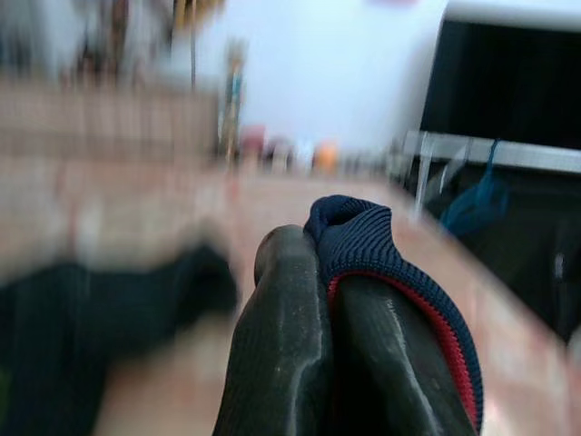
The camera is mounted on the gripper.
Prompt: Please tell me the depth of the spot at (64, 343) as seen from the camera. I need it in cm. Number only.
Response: 21.2

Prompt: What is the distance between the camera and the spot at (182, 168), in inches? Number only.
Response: 32.4

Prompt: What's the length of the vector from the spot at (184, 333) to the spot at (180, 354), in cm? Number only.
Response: 2.1

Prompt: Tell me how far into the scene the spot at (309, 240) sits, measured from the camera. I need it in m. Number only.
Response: 0.083

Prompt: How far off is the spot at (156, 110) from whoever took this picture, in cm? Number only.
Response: 101.6

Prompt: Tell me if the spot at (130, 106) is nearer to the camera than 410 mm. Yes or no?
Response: No.

